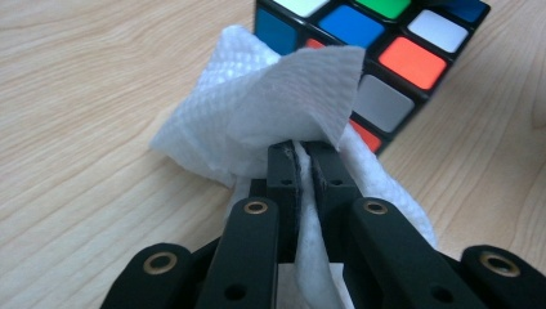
**What's the camera's distance to the surface at 478,220 (mm)? Format: JSON**
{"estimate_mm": 114}

**What's the camera's distance to the surface at 71,272 (mm)? Format: JSON**
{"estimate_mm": 90}

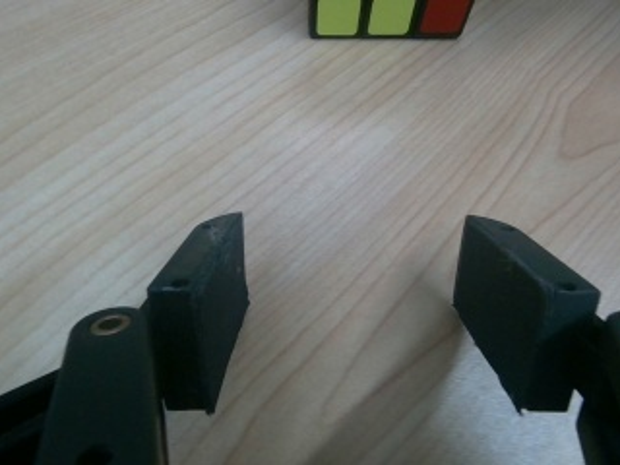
**What's the camera's distance to the surface at 378,299 (mm)? Format: JSON**
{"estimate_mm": 108}

**What's the camera's distance to the surface at 264,374 (mm)? Format: JSON**
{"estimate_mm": 99}

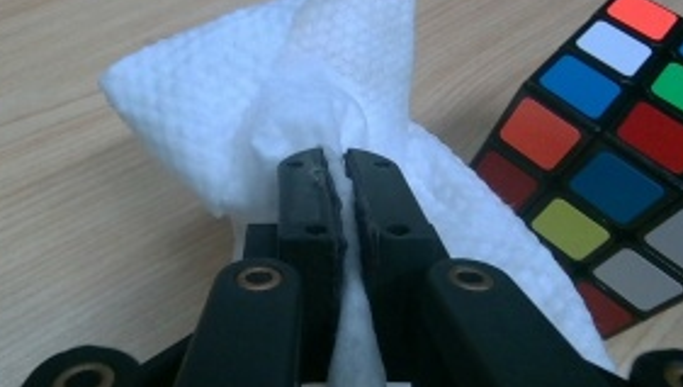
**What's the camera's distance to the surface at 433,25 (mm)? Format: JSON**
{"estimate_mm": 211}

**What's the camera's distance to the surface at 10,101 (mm)? Format: JSON**
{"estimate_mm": 156}

